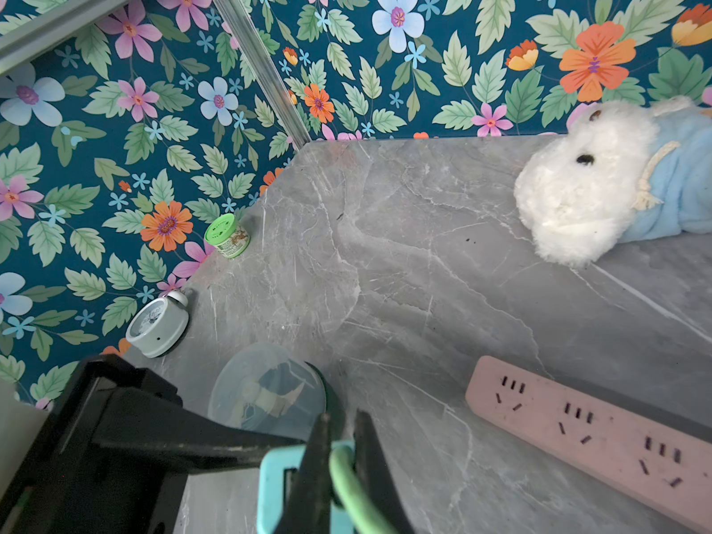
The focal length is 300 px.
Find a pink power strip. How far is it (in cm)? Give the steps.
Position in the image: (687, 477)
Edge pixels: (599, 479), (627, 411)
Size in pixels = √((627 - 599)² + (479 - 411)²) = 74 px
True size ≈ 4.6 cm
Depth = focal length · true size / size in pixels = 300 · 4.6 / 74 = 18.6 cm
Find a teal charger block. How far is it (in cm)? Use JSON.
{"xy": [281, 464], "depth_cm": 9.6}
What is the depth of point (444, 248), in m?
0.377
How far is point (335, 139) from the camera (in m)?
0.710
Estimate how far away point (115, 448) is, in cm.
11.5
